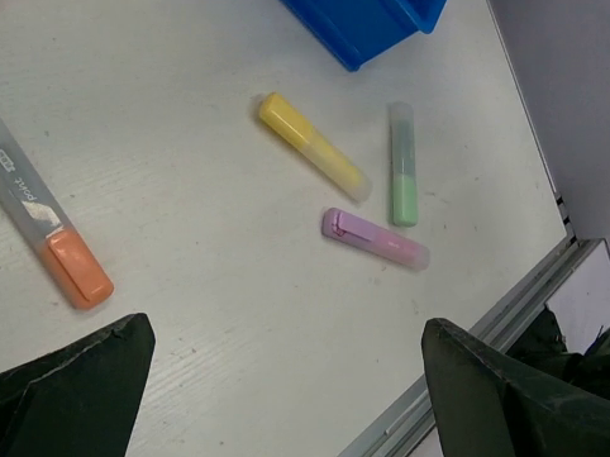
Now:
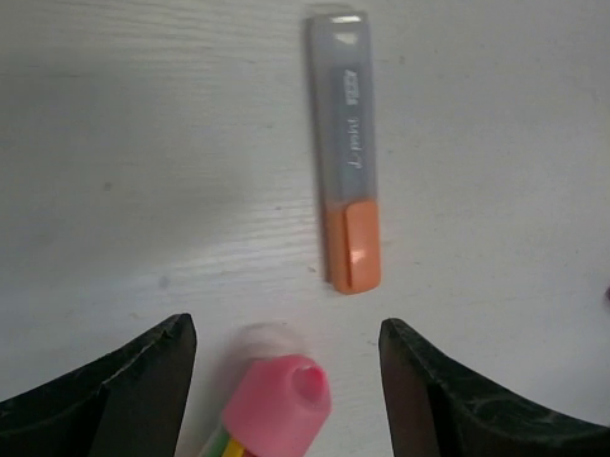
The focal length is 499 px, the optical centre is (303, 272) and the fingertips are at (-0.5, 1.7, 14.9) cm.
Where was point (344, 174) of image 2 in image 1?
[36, 220]
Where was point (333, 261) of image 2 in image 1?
[65, 288]
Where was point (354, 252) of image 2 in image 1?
[73, 272]
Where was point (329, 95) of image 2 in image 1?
out of view
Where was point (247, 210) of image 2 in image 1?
out of view
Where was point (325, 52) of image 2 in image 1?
out of view
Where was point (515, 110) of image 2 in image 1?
[160, 135]
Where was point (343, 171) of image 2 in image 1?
[34, 218]
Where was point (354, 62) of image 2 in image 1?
[0, 143]
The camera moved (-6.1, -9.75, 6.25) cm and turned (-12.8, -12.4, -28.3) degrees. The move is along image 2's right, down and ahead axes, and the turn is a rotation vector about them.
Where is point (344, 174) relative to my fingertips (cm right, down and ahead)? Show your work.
Match in image 1: (36, 220)
Lens distortion: small
With the camera's turn undone = (36, 220) rotated by (12.8, 12.4, 28.3) degrees = (226, 19)
Shift in y = 19 - 174 = -155 px
Pixels from centre = 19 - 272 = -253 px
Depth = (focal length * move down - pixels from centre * move ahead) / shift = (499 * (-9.75) - (-253) * 6.25) / (-155) = (-4865.25 - (-1581.25)) / (-155) = -3284 / (-155) = 21.2 cm
Right of the camera = (x - centre x) * depth / focal length = (344 - 303) * 21.2 / 499 = 1.7 cm
Down from the camera = (y - centre y) * depth / focal length = (174 - 272) * 21.2 / 499 = -4.2 cm
From the fingertips = (right, down, depth) - fingertips = (1.7, -4.2, 21.2) - (-0.5, 1.7, 14.9) = (2.2, -5.9, 6.3) cm
Between the fingers? no
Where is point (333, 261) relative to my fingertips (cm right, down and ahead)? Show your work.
Match in image 1: (65, 288)
Lens distortion: small
With the camera's turn undone = (65, 288) rotated by (12.8, 12.4, 28.3) degrees = (223, 96)
Shift in y = 96 - 261 = -165 px
Pixels from centre = 96 - 272 = -176 px
Depth = (focal length * move down - pixels from centre * move ahead) / shift = (499 * (-9.75) - (-176) * 6.25) / (-165) = (-4865.25 - (-1100)) / (-165) = -3765.25 / (-165) = 22.8 cm
Right of the camera = (x - centre x) * depth / focal length = (333 - 303) * 22.8 / 499 = 1.4 cm
Down from the camera = (y - centre y) * depth / focal length = (261 - 272) * 22.8 / 499 = -0.5 cm
From the fingertips = (right, down, depth) - fingertips = (1.4, -0.5, 22.8) - (-0.5, 1.7, 14.9) = (1.9, -2.2, 7.9) cm
Between the fingers? no
